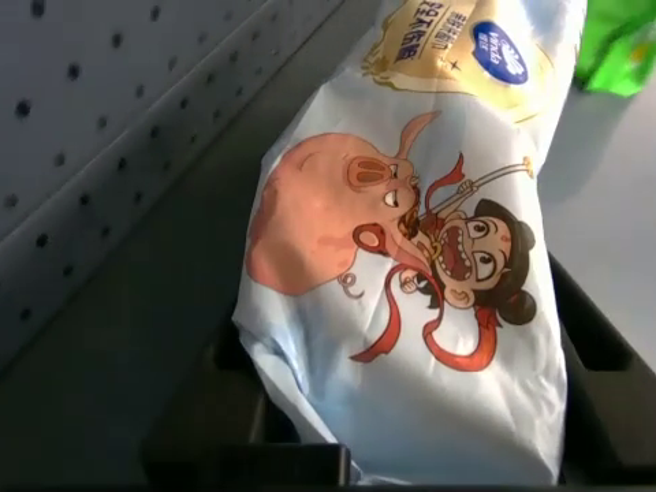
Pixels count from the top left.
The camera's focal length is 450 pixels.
Input: Please tell me the depth of the pack at pixel column 425, row 260 as seen from the camera. A rough figure will do.
Output: approximately 99 mm
Input: Please tell me the depth of the point at column 159, row 372 as seen from the camera. A rough figure will do.
Output: approximately 212 mm
Input: Please tell me the depth of the point at column 547, row 383 as seen from the camera. A rough figure will do.
Output: approximately 83 mm
Input: Please tell me the depth of the point at column 320, row 284 as seen from the camera. A rough figure will do.
Output: approximately 98 mm
